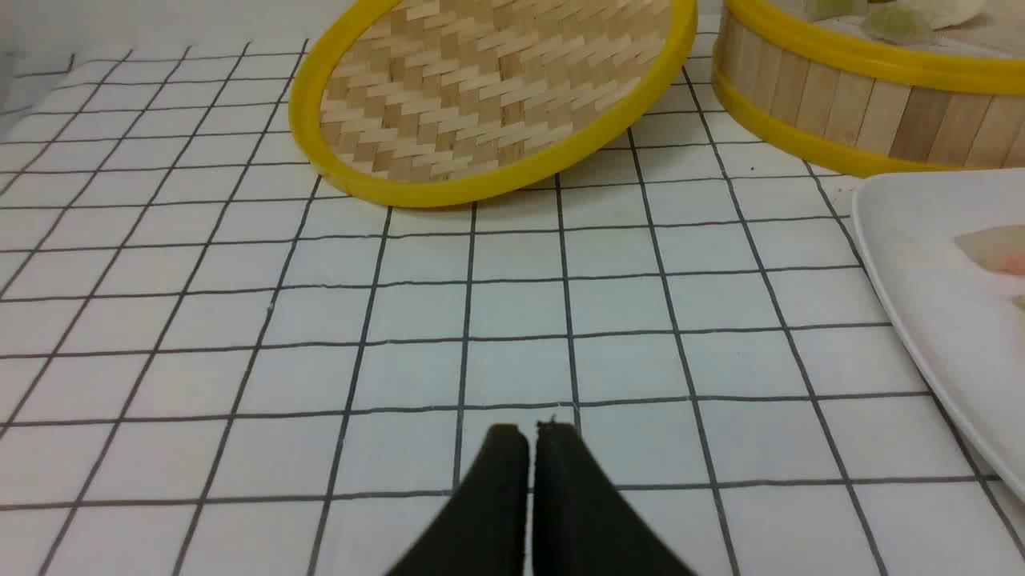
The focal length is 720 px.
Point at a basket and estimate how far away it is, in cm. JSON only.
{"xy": [460, 94], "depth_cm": 42.6}
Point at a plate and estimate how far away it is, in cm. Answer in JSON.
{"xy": [958, 322], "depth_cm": 30.9}
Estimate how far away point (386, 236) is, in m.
0.379
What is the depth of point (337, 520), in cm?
25.8
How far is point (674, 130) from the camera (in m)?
0.444
